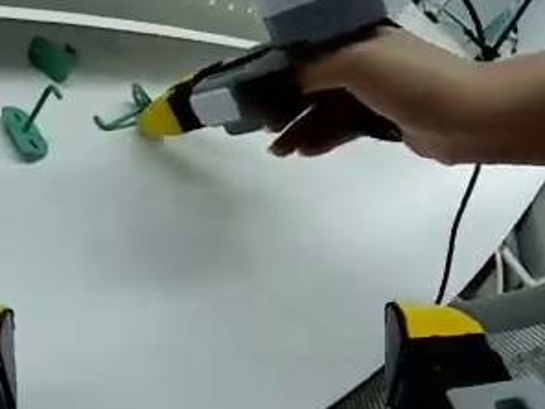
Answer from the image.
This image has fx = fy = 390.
How far from the camera would you say the surface at [107, 155] is? Round it. Answer in a sentence.
Relative to the camera, the surface at [107, 155] sits at a depth of 0.25 m.

which one is more distant the surface at [72, 400] or the surface at [358, 371]
Answer in a sentence.
Seen from the camera, of the surface at [72, 400] and the surface at [358, 371] the further one is the surface at [358, 371].

Where along the depth axis is the surface at [433, 21], counting from the camera? Round it. Answer in a sentence.
From the look of it, the surface at [433, 21] is 1.74 m from the camera.

How far back from the lens is the surface at [415, 325]? Round it. Answer in a sentence.
The estimated depth of the surface at [415, 325] from the camera is 0.11 m.

The surface at [4, 155] is how far from the camera? Round it. Answer in a sentence.
The range from the camera to the surface at [4, 155] is 0.20 m.

